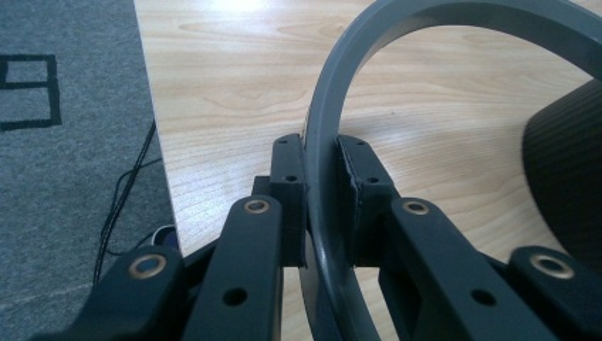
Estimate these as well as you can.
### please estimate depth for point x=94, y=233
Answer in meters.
Around 0.693 meters.

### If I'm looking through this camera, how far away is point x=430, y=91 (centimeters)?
Around 28.4 centimeters.

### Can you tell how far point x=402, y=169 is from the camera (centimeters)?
Around 23.9 centimeters.

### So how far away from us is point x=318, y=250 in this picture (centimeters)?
Around 9.1 centimeters.

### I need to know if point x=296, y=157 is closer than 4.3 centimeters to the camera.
No.

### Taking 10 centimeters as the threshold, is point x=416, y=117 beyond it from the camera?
Yes.

